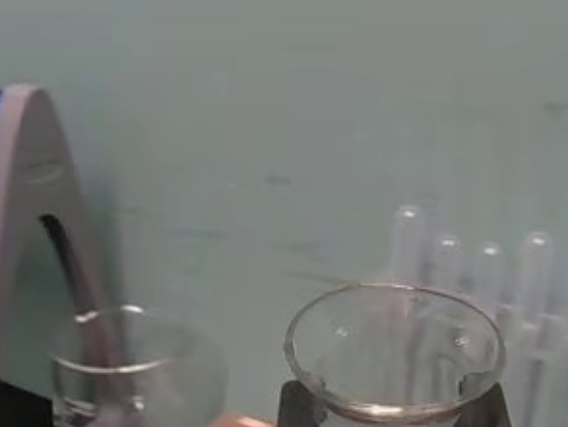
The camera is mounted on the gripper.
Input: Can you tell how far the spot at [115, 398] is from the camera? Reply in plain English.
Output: That's 46.9 cm.
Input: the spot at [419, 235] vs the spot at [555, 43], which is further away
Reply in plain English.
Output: The spot at [419, 235], I'd say.
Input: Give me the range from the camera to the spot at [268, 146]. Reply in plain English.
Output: Looks like 48.8 cm.
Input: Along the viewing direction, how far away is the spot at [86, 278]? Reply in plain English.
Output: Looks like 53.2 cm.
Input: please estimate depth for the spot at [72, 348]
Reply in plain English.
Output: That's 51.6 cm.
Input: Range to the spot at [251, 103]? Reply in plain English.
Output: About 48.7 cm from the camera.
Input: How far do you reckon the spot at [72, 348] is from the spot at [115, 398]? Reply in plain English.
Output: It comes to 6.4 cm.
